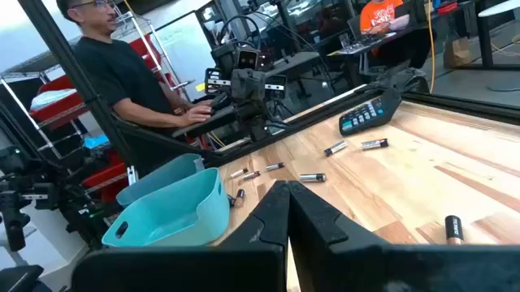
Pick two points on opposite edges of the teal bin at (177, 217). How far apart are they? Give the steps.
Real size ≈ 20.5 cm
Edge pixels: (110, 246), (227, 197)
Apparent size = √((227 - 110)² + (246 - 197)²) = 127 px
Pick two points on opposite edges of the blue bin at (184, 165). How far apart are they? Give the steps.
Real size ≈ 22.2 cm
Edge pixels: (116, 199), (201, 158)
Apparent size = √((201 - 116)² + (199 - 158)²) = 94 px
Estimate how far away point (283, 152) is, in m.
0.671
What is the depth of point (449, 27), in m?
3.072
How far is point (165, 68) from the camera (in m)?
2.373
